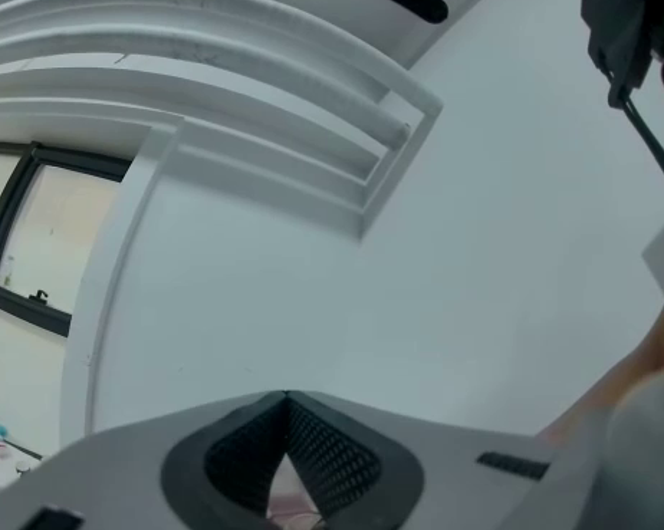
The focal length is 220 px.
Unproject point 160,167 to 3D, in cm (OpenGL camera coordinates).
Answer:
(-63.1, 40.0, -63.4)

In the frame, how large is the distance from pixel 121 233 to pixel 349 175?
108.2cm

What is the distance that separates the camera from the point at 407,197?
2.828 feet

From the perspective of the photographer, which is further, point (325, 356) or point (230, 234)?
point (325, 356)

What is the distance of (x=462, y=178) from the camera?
0.65m

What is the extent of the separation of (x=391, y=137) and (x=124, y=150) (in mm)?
1260

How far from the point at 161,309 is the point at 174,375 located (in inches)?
9.05

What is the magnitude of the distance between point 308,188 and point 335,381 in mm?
862

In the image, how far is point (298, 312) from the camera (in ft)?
2.68

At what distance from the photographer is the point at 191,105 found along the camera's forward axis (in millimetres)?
774

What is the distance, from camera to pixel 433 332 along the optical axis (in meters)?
0.59

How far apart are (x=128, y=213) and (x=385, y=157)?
1.15 m

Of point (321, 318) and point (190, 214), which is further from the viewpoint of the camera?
point (321, 318)

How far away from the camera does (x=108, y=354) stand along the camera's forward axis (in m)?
0.42

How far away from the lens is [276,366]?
72.1 centimetres

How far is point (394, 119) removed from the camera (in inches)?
36.00

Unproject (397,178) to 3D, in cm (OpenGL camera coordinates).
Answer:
(29.4, 37.8, -94.5)

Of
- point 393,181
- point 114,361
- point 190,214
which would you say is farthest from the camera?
point 393,181

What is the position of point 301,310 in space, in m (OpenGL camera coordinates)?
(-0.117, -0.180, -0.826)

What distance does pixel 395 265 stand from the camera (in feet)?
2.68

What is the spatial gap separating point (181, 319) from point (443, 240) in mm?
877

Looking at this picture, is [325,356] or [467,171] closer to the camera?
[467,171]

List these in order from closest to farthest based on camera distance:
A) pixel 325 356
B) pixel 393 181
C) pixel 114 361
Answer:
1. pixel 114 361
2. pixel 325 356
3. pixel 393 181
